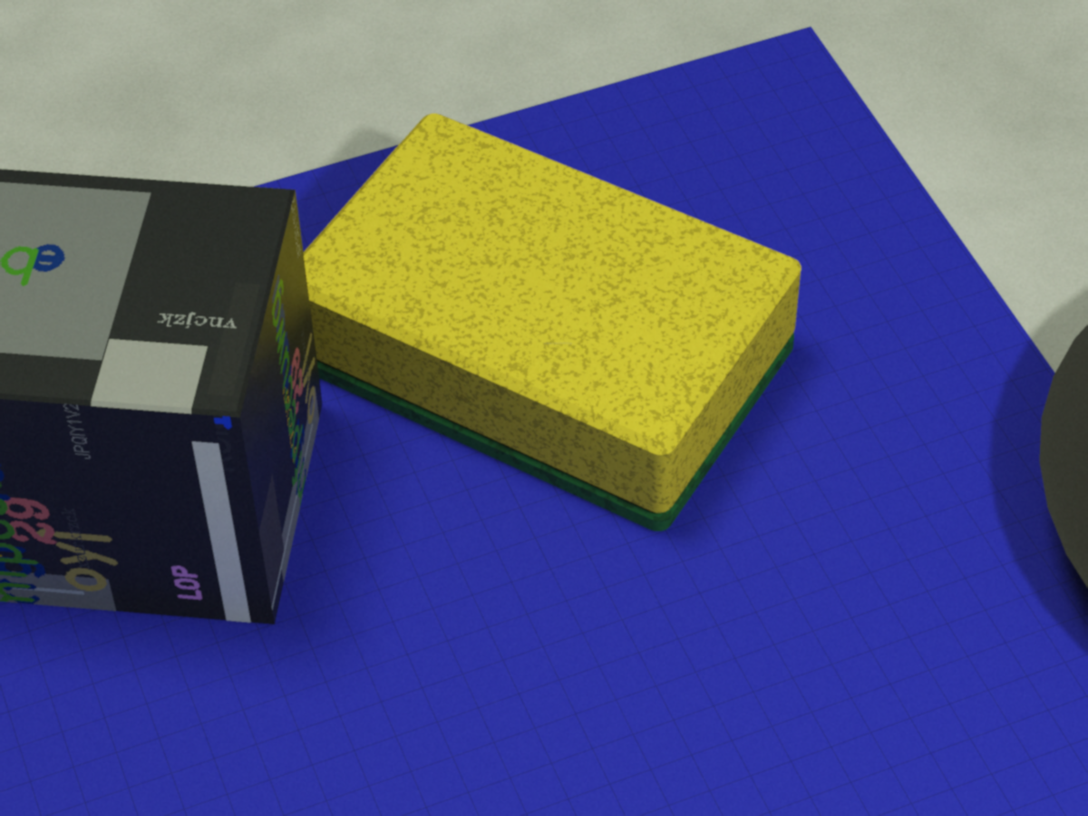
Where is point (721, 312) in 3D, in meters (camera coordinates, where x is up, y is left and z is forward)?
(0.022, -0.040, 0.564)

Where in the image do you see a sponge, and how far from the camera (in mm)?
(548,317), 564 mm

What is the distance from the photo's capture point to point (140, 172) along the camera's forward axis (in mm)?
643

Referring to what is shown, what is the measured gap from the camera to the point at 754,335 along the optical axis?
0.56 m

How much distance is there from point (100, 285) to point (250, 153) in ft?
0.46

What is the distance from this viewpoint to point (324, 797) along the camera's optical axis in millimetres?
520

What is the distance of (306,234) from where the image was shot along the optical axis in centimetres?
62.4

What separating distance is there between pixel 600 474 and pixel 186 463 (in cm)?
10.0

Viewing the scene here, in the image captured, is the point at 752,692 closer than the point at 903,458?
Yes

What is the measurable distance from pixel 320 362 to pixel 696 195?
0.360 ft

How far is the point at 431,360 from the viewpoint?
562 mm

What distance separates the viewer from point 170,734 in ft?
1.74

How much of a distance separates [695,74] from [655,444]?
0.15 metres

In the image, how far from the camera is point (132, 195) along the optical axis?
53.1cm

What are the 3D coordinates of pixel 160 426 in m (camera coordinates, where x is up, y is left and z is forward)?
(-0.004, 0.077, 0.497)

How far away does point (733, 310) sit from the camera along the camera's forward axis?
0.56m

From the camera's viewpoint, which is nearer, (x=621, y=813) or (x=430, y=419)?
(x=621, y=813)

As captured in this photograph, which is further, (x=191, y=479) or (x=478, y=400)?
(x=478, y=400)
